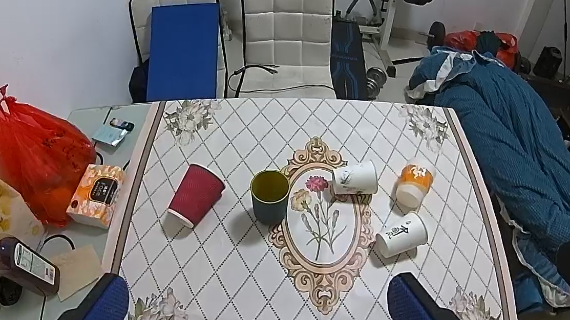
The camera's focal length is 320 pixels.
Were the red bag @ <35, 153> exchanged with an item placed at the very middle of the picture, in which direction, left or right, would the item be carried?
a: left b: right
a

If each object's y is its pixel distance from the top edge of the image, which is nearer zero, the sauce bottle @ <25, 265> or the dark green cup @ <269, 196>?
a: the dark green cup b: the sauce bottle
a

